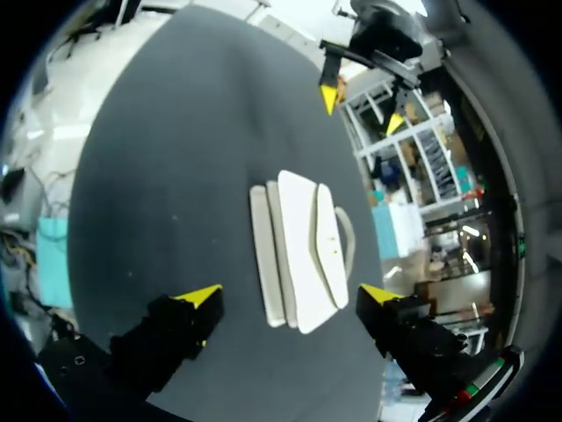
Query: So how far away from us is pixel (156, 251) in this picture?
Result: Somewhere near 0.16 m.
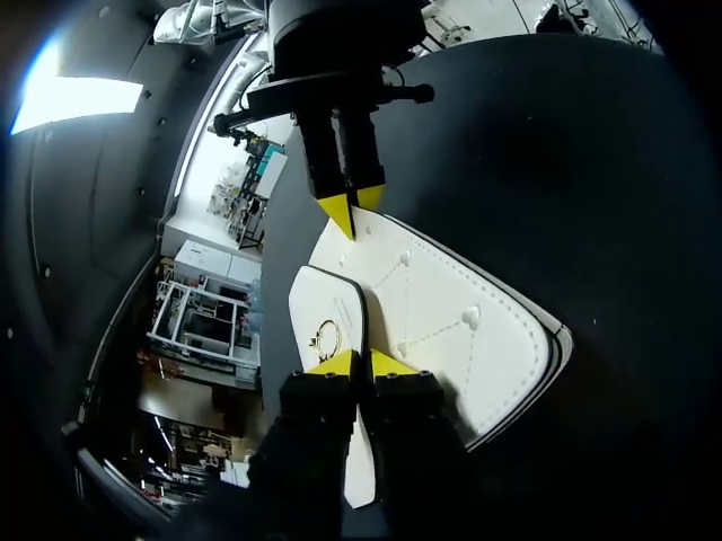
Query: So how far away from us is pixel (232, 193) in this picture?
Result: Somewhere near 4.70 m.
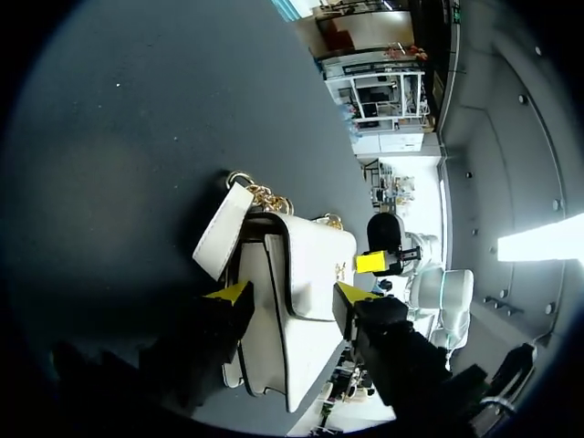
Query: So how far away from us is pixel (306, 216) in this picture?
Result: Somewhere near 0.23 m.
